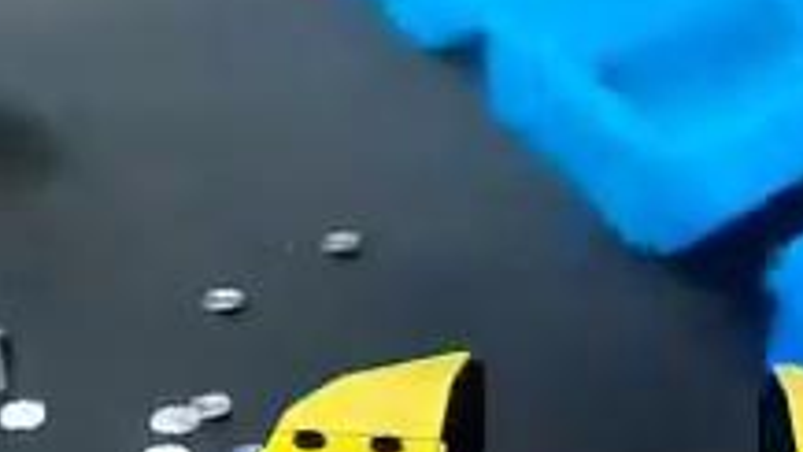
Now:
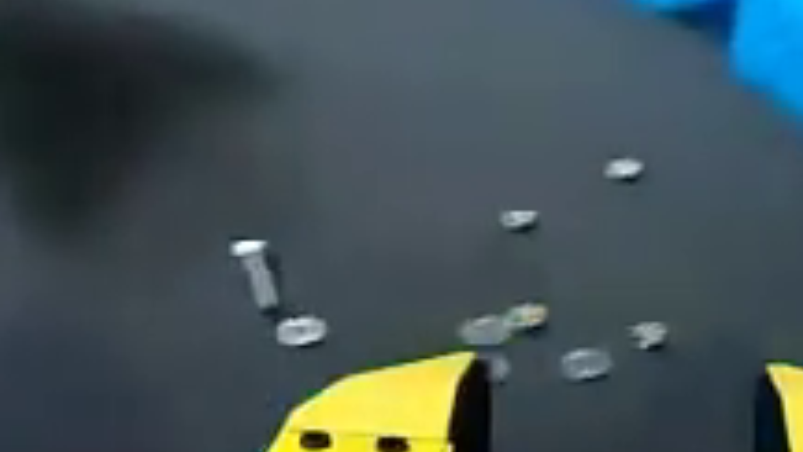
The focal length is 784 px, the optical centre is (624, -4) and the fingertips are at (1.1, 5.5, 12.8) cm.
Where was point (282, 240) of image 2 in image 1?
[22, 323]
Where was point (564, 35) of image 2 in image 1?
[326, 84]
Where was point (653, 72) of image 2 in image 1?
[407, 121]
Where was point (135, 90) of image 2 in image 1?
out of view
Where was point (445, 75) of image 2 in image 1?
[200, 139]
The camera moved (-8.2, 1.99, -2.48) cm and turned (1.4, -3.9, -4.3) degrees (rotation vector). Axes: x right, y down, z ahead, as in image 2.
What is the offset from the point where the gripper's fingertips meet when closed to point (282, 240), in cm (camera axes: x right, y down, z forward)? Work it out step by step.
Match in image 1: (22, 323)
Lens distortion: too large to triangulate
Depth: about 21.5 cm
Right of the camera: about -10.5 cm
Down from the camera: about 7.4 cm
Offset = (right, down, depth) - fingertips = (-10.5, 7.4, 21.5) - (1.1, 5.5, 12.8) = (-11.6, 1.9, 8.7) cm
Would the fingertips close on that exact spot? no
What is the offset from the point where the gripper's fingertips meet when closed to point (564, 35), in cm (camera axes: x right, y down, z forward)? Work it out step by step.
Match in image 1: (326, 84)
Lens distortion: too large to triangulate
Depth: about 35.3 cm
Right of the camera = (x - centre x) * depth / focal length = (564 - 624) * 35.3 / 784 = -2.7 cm
Down from the camera = (y - centre y) * depth / focal length = (35 - (-4)) * 35.3 / 784 = 1.8 cm
Offset = (right, down, depth) - fingertips = (-2.7, 1.8, 35.3) - (1.1, 5.5, 12.8) = (-3.8, -3.7, 22.5) cm
Would the fingertips close on that exact spot? no
